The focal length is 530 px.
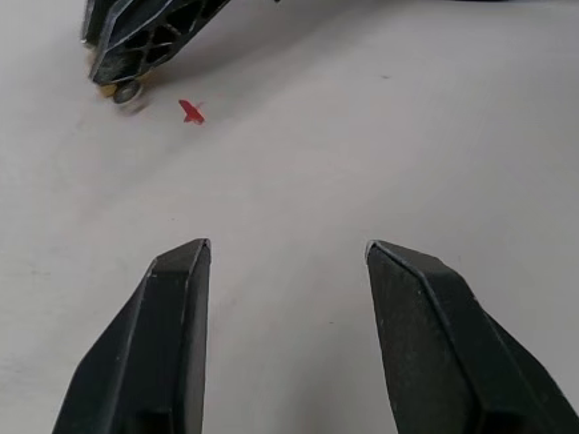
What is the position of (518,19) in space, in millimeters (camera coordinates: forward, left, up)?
(228, -95, 83)

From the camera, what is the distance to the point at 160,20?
18.2 cm

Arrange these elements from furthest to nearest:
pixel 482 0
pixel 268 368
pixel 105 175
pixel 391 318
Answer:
1. pixel 482 0
2. pixel 105 175
3. pixel 268 368
4. pixel 391 318

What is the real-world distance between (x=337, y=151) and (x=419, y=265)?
0.331ft

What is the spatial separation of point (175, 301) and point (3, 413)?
0.085m

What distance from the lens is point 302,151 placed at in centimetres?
18.3

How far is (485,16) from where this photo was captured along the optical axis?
228 mm

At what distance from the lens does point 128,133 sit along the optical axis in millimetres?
187

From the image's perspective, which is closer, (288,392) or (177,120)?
(288,392)

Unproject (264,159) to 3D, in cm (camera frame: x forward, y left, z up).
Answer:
(18.1, 0.9, 2.0)

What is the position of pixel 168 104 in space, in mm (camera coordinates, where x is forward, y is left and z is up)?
(197, 46, 43)

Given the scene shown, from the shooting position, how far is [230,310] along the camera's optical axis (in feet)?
0.461

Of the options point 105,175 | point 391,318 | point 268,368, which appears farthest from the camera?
point 105,175

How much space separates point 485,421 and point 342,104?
14.9 cm

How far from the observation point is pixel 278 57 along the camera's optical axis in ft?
0.700

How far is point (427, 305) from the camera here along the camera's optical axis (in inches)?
2.99

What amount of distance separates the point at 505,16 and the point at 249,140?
0.412 feet

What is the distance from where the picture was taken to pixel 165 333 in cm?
6.8

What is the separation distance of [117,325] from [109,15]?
5.81 inches

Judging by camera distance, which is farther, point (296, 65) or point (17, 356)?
point (296, 65)

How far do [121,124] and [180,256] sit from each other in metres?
0.115

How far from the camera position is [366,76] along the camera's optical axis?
8.06 inches

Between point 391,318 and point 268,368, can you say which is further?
point 268,368
